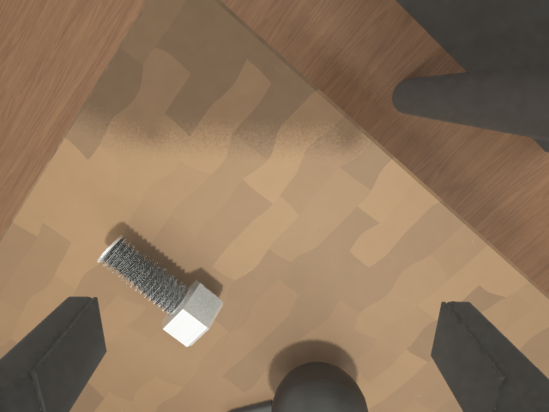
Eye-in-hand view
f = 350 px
Question: depth from camera for the bolt seen at x=165, y=292
Answer in mm.
Answer: 198 mm from the camera.

Question: I want to know how far point x=123, y=226 is from the camera. Answer in mm.
Answer: Roughly 209 mm from the viewpoint.

Question: Point x=465, y=130 nearer to the lens than point x=184, y=142?
Answer: no

Question: What's the range from the camera to point x=227, y=307, in mm?
Answer: Somewhere near 225 mm.

